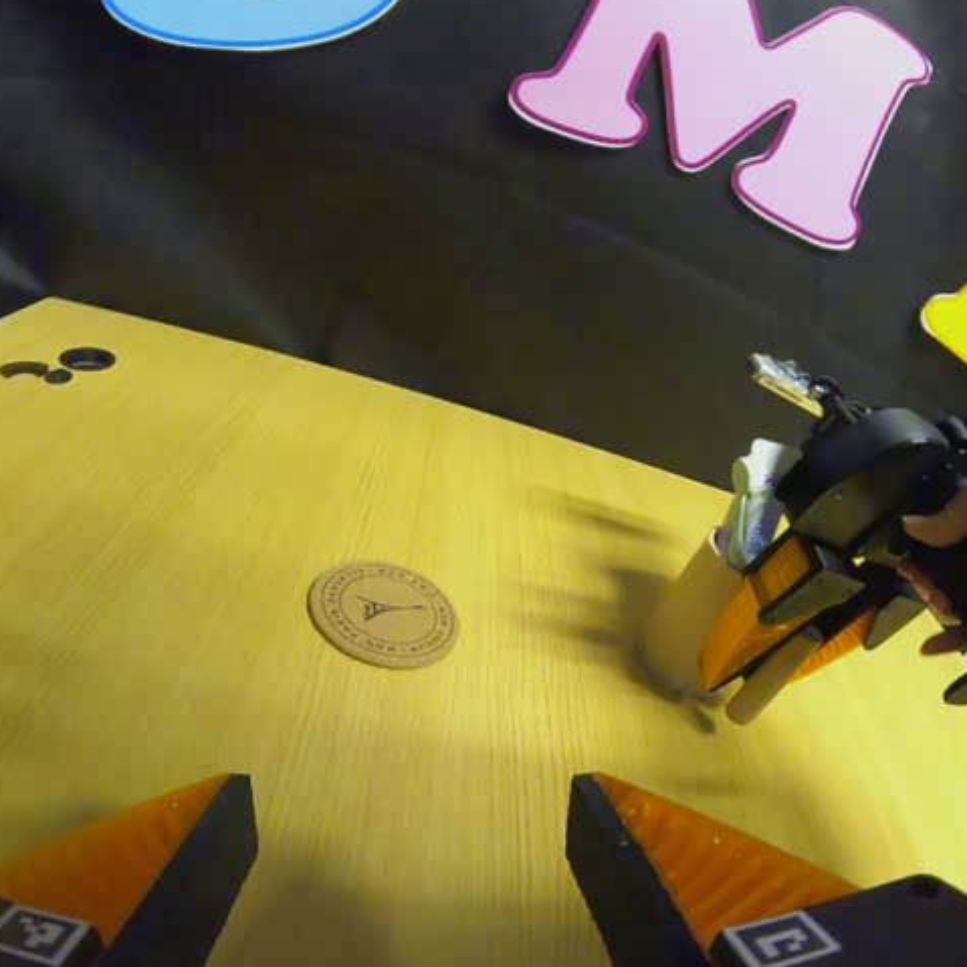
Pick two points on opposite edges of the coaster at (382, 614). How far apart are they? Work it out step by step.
Real span ≈ 8.8 cm
Edges: (309, 615), (457, 615)
Span in pixels = 457 - 309 = 148 px
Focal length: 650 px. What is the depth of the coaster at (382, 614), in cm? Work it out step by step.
Distance = focal length × real span / span in pixels = 650 × 8.8 / 148 = 38.6 cm
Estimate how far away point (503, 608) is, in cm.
40.6
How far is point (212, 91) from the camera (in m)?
0.430
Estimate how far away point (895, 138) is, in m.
0.388
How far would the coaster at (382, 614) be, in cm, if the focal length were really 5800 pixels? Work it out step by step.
Distance = focal length × real span / span in pixels = 5800 × 8.8 / 148 = 344.9 cm
